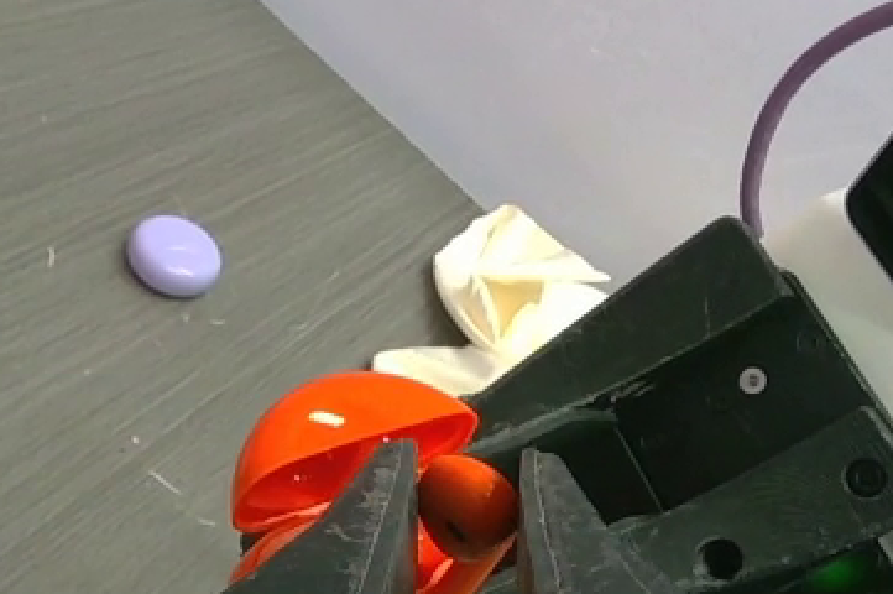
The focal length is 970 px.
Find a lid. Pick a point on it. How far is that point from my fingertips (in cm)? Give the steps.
Where the fingertips would meet: at (458, 468), depth ≈ 14.9 cm
Lid: at (315, 439), depth ≈ 15.4 cm
Forward = object depth − fingertip depth = 15.4 − 14.9 = 0.5 cm
Right of the fingertips ≈ -2.3 cm
Down from the fingertips ≈ -0.4 cm
Straight-line distance = √(forward² + right² + down²) = √(0.5² + (-2.3)² + (-0.4)²) = 2.4 cm
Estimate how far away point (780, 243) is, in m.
0.222
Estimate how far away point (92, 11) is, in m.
0.633
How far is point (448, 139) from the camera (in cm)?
79.1
